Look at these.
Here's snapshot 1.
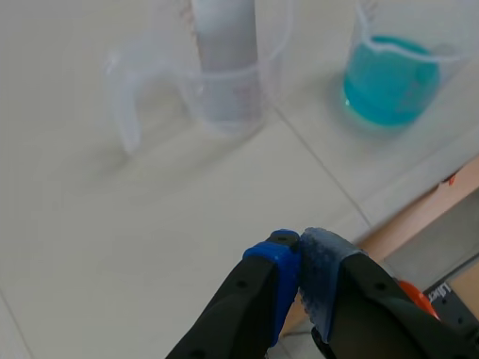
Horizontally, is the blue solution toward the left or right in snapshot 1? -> Right.
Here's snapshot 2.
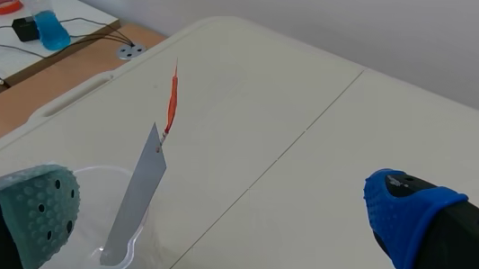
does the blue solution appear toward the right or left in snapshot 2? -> Left.
